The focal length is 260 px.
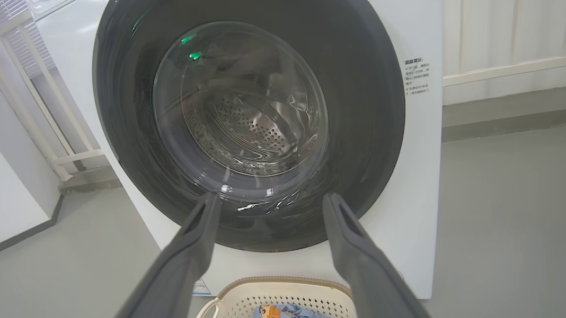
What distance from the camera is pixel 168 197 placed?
46.6 centimetres

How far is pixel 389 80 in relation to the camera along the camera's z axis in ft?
0.965

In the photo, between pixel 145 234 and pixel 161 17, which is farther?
pixel 145 234

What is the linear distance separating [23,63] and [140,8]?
1.580m

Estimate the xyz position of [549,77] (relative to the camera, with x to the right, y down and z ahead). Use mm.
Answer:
(1135, -347, 1116)

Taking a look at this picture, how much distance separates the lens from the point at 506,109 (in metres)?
1.100

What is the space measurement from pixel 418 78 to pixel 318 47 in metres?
0.136

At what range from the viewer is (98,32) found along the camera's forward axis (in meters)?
0.342

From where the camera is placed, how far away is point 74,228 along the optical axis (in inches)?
46.93

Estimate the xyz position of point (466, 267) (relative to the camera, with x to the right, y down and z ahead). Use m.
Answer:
(0.415, 0.247, 0.604)

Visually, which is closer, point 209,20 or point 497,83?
point 209,20

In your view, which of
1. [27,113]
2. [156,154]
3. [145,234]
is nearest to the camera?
[156,154]

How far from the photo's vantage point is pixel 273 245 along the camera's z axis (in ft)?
1.522

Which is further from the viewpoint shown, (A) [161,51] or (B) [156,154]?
(B) [156,154]

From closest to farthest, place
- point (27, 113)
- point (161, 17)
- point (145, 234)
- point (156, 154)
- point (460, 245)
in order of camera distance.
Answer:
1. point (161, 17)
2. point (156, 154)
3. point (460, 245)
4. point (145, 234)
5. point (27, 113)

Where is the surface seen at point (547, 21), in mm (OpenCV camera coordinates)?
(989, -515, 965)

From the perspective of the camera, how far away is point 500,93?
3.893 feet

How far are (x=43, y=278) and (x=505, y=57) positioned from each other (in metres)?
2.015

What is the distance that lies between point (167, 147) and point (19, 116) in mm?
1620

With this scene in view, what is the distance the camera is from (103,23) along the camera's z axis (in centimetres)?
33.2

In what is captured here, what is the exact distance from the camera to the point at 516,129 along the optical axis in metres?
1.077

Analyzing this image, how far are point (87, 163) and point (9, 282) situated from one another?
2.788 ft

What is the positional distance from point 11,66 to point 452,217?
7.046 feet
